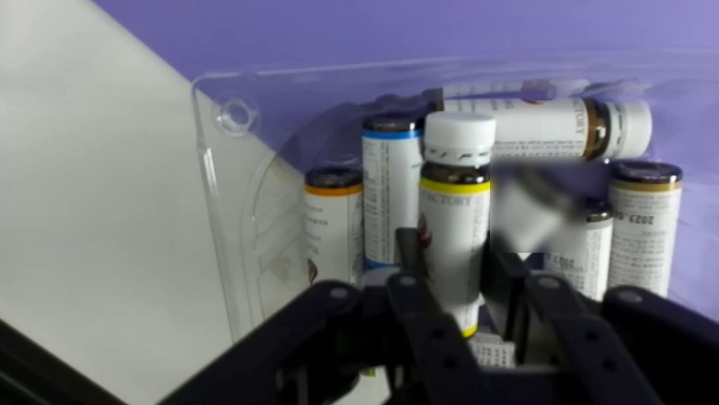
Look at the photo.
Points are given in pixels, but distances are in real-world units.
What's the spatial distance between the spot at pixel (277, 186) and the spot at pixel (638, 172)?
~14.3 cm
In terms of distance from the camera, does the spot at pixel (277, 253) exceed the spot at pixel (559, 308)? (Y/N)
Y
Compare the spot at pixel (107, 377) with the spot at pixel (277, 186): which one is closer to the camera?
the spot at pixel (277, 186)
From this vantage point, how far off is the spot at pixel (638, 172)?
~17.8 cm
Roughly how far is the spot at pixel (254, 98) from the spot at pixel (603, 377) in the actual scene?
~16.3 cm
